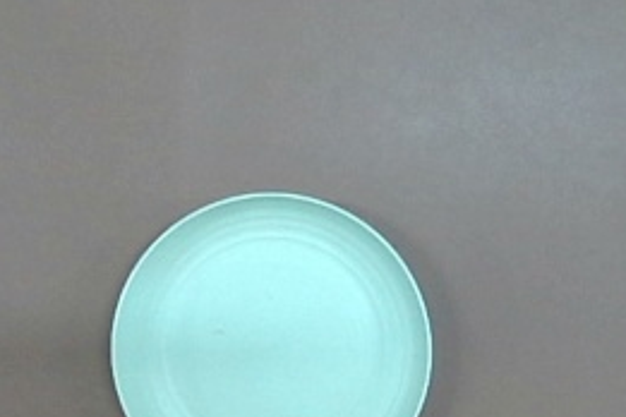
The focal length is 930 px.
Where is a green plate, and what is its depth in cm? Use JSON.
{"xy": [274, 351], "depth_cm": 66.6}
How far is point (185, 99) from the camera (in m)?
0.647
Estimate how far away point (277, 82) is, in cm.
64.2
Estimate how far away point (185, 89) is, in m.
0.646
